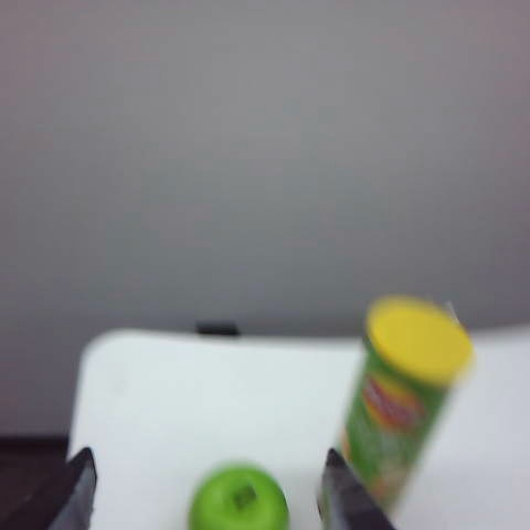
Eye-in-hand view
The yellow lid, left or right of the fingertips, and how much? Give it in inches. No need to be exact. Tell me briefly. It comes to 5 inches right.
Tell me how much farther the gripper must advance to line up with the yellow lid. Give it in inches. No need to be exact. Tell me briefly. 9 inches from the fingertips.
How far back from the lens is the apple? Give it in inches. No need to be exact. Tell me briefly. 15 inches or so.
